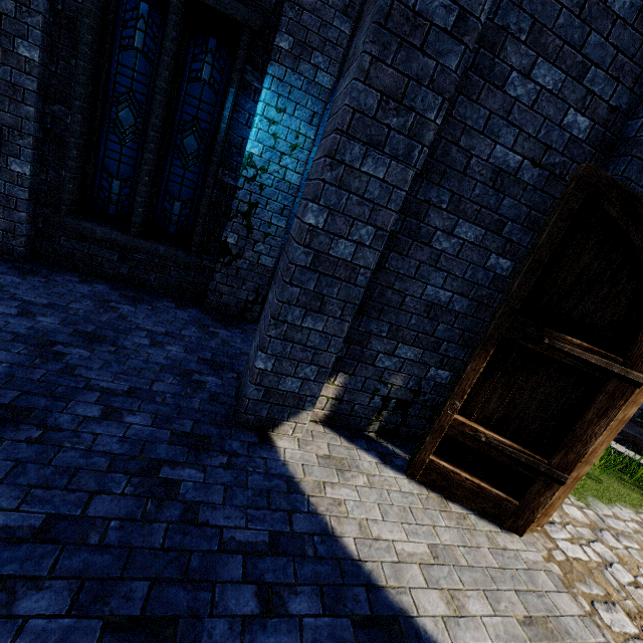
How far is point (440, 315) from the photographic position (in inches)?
149

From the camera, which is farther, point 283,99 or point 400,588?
point 283,99

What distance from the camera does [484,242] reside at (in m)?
3.53

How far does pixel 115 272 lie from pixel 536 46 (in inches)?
256

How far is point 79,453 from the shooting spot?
8.43 ft

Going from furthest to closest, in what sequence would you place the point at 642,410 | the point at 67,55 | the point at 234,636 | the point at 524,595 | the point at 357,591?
the point at 642,410, the point at 67,55, the point at 524,595, the point at 357,591, the point at 234,636

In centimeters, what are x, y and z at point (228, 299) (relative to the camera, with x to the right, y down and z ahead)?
(-173, -40, 600)

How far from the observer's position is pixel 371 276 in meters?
3.44

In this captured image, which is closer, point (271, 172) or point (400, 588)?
point (400, 588)

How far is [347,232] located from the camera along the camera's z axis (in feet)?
9.55

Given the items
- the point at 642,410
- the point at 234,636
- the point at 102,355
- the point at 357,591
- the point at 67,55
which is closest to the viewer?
the point at 234,636

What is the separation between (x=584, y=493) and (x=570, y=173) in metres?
4.72

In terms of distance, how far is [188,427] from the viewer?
323 centimetres

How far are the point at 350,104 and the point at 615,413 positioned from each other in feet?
11.8

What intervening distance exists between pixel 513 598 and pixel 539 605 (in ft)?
0.82

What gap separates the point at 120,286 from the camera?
18.5 ft

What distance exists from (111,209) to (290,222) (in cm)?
316

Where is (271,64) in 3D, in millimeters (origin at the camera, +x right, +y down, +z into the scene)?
(-741, -3824, 4789)

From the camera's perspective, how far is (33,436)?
256 centimetres

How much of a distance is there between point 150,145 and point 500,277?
5.42 m

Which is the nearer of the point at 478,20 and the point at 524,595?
the point at 478,20

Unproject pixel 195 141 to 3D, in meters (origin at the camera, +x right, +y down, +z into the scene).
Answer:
(-2.16, -3.09, 5.51)

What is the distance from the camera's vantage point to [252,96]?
202 inches
